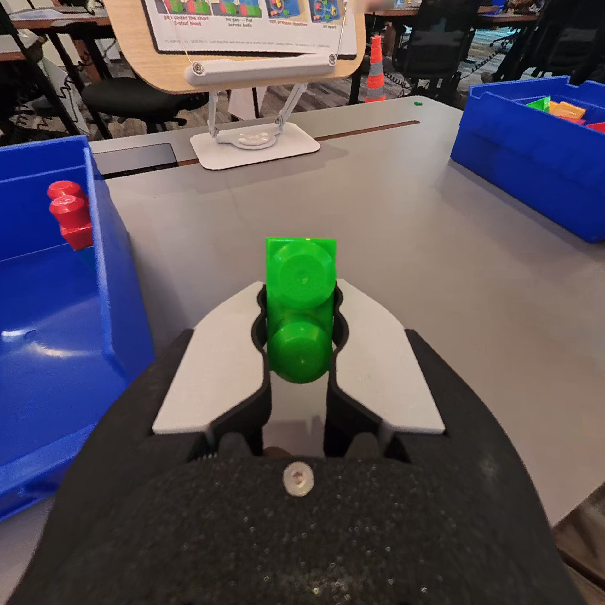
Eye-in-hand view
Q: What's the range from the camera to the wood-backed instruction board @ (249, 42) (metres)?
A: The wood-backed instruction board @ (249, 42) sits about 0.335 m away.
Q: What's the range from the camera to the bright green two-stud plastic block @ (299, 294) (metres)?
A: The bright green two-stud plastic block @ (299, 294) sits about 0.098 m away.
Q: What's the range from the camera to the point at (215, 269) (metres)?
A: The point at (215, 269) sits about 0.286 m away.
